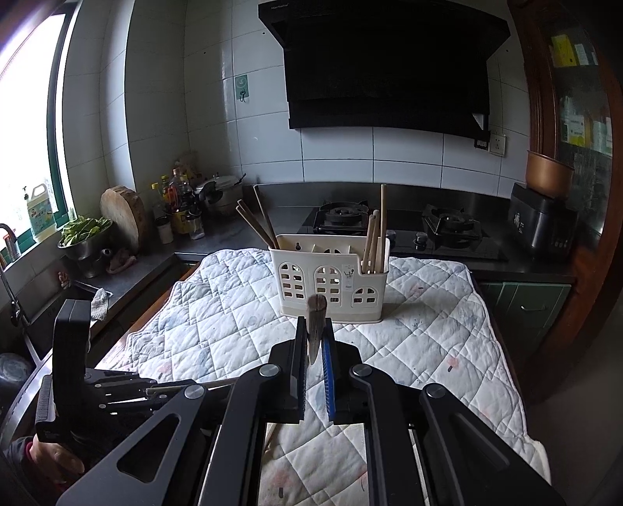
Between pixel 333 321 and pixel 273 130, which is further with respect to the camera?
pixel 273 130

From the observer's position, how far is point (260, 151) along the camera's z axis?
1.088m

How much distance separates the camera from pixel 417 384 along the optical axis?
297 mm

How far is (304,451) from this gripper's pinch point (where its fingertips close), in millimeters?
217

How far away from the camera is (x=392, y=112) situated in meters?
0.807

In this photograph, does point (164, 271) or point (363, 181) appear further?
point (363, 181)

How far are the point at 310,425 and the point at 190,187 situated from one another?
97.8 cm

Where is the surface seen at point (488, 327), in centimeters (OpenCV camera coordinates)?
(34.8, 12.3, 36.3)

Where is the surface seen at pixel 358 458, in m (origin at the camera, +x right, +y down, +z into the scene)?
(0.057, 0.233, 0.215)

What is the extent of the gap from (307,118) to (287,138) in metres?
0.162

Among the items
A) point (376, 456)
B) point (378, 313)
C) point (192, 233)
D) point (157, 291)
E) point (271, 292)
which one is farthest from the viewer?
point (192, 233)

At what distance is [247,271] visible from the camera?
0.610 m

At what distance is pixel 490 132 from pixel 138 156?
163.7cm

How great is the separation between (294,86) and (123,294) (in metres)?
1.021

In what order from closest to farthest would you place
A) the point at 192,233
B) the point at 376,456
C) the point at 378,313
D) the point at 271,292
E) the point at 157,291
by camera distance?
the point at 376,456 → the point at 378,313 → the point at 271,292 → the point at 157,291 → the point at 192,233

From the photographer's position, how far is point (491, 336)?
13.52 inches

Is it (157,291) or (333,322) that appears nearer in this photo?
(333,322)

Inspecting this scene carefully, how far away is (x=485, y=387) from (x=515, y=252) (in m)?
0.670

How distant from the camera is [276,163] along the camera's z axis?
3.622 feet

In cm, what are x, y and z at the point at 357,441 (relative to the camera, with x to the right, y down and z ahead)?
(5.8, 22.1, 23.6)

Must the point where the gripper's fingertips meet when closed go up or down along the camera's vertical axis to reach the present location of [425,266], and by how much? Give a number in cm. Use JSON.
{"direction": "up", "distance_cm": 3.3}

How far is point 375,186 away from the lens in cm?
103.6

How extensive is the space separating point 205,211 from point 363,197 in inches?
29.55

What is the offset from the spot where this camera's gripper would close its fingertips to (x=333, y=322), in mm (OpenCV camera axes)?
(42, 69, 304)

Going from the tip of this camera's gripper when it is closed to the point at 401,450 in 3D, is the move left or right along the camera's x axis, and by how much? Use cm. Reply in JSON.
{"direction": "right", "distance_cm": 2.1}

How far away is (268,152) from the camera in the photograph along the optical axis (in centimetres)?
108.2

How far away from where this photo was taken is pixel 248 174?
1.162 meters
